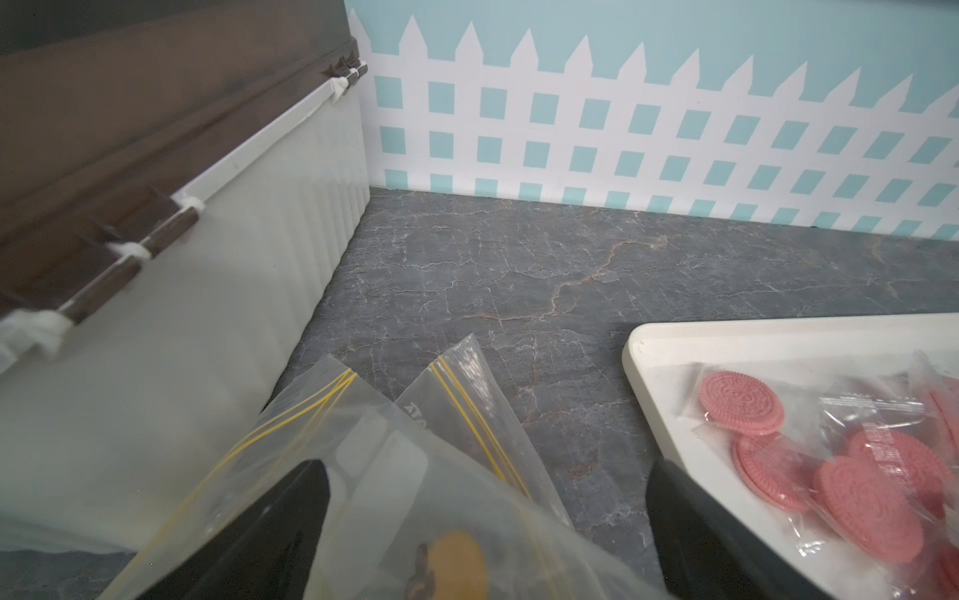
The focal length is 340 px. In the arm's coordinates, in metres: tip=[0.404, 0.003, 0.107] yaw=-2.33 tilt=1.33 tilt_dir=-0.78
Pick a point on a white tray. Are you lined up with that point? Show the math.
White tray: pixel (797, 351)
Going straight down, the gripper lands at: (465, 571)
Offset right in the picture ≈ 0.258 m
Offset up in the picture ≈ 0.133 m
Picture right, in the arm's axes = (cos(yaw), sin(yaw)) = (cos(-2.33), sin(-2.33)) = (-0.688, -0.725)
Picture up, in the arm's axes = (-sin(yaw), cos(yaw)) = (0.725, -0.688)
Move = offset right * picture right + offset up * picture up = 0.258 * (-0.688, -0.725) + 0.133 * (0.725, -0.688) = (-0.081, -0.279) m
New position = tip + move = (0.404, 0.003) + (-0.081, -0.279) = (0.323, -0.276) m
Length of the move = sqrt((-0.081)^2 + (-0.279)^2) = 0.291 m
Lined up (within 0.02 m)? 0.291 >= 0.02, so no
